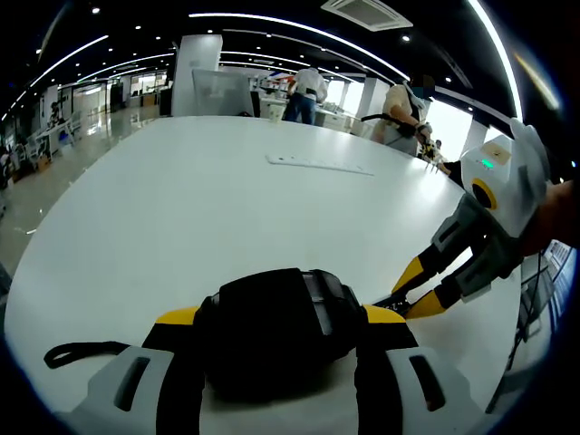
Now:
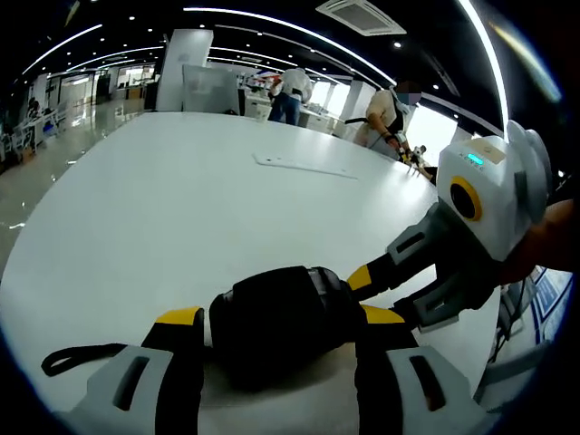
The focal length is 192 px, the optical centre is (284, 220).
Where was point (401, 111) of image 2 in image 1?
[416, 105]
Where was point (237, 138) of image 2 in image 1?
[251, 139]
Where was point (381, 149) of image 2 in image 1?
[399, 145]
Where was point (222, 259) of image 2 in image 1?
[230, 261]
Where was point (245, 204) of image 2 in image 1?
[256, 204]
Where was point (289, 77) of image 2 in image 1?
[302, 77]
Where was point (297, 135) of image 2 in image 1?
[313, 134]
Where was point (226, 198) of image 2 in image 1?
[237, 199]
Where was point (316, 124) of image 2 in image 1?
[333, 123]
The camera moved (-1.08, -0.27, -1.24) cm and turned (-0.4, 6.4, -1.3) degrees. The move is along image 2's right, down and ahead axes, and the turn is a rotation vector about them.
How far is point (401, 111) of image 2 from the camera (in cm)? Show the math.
Match in image 1: (416, 105)
Lens distortion: too large to triangulate
Estimated depth ≈ 118.5 cm
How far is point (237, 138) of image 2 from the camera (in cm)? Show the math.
Match in image 1: (251, 139)
Lens distortion: too large to triangulate
Estimated depth ≈ 53.3 cm
